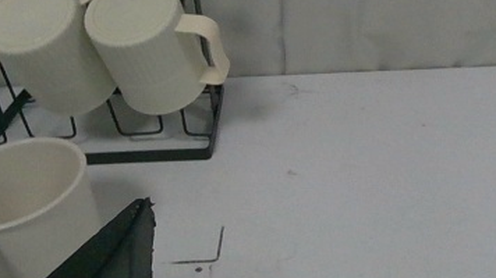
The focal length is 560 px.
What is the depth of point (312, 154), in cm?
53.1
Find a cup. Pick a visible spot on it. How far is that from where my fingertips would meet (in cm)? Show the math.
Where the fingertips would meet: at (356, 202), depth: about 10.0 cm
Cup: at (140, 29), depth: about 42.8 cm
Forward = object depth - fingertip depth = 42.8 - 10.0 = 32.8 cm
Right of the fingertips: about -14.1 cm
Down from the fingertips: about -5.9 cm
Straight-line distance = sqrt(forward^2 + right^2 + down^2) = sqrt(32.8^2 + (-14.1)^2 + (-5.9)^2) = 36.2 cm
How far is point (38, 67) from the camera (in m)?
0.435
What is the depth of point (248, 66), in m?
0.652
